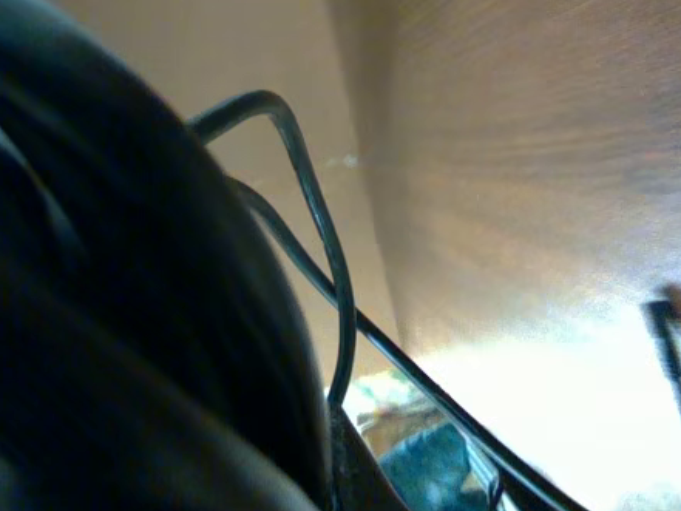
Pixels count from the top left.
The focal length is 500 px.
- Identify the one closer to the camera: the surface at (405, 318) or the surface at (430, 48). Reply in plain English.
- The surface at (430, 48) is closest.
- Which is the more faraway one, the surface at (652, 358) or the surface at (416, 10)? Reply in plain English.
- The surface at (416, 10) is farther.
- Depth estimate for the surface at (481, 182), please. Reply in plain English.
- Its depth is about 0.454 meters.
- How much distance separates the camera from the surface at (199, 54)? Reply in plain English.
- The camera is 0.818 meters from the surface at (199, 54).
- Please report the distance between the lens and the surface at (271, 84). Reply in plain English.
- 0.849 meters.
